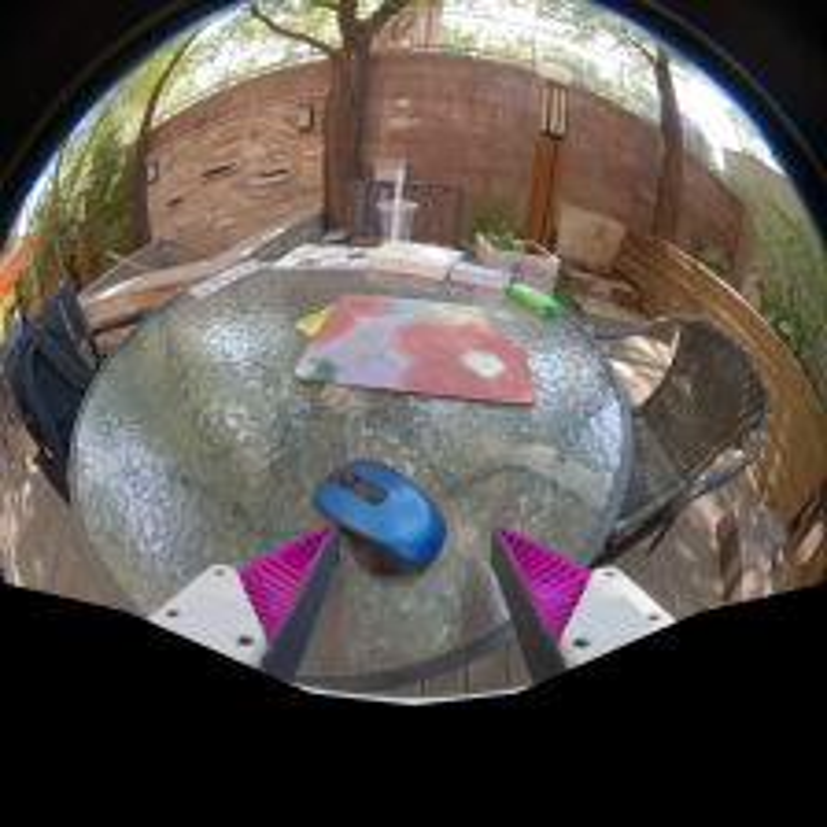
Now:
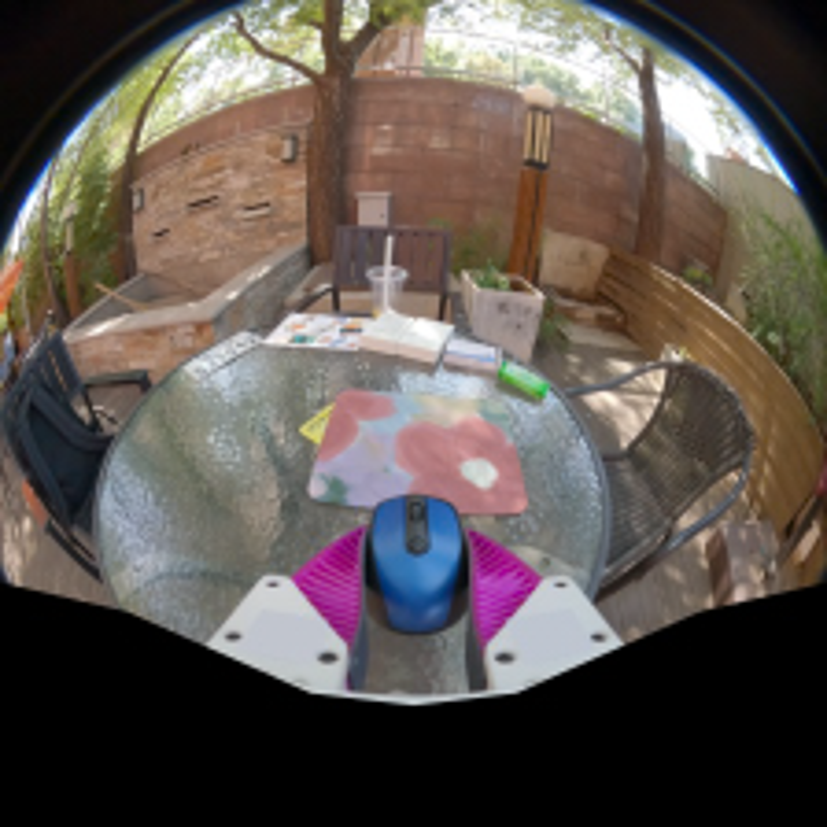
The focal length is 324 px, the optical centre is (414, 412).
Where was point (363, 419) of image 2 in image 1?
[363, 316]
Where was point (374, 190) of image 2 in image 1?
[391, 158]
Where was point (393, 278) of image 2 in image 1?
[403, 208]
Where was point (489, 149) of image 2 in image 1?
[506, 123]
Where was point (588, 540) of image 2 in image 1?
[608, 444]
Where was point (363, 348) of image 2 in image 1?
[369, 267]
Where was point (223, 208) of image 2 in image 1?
[238, 175]
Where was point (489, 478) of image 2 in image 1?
[494, 369]
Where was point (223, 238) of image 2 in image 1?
[238, 204]
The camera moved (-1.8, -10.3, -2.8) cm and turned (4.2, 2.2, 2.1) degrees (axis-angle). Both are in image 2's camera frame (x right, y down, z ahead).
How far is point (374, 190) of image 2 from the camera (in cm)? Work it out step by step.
In image 1: (391, 158)
Lens distortion: too large to triangulate
Depth: about 270.8 cm
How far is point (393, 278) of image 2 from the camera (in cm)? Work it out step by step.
In image 1: (403, 208)
Lens distortion: too large to triangulate
Depth: about 63.5 cm
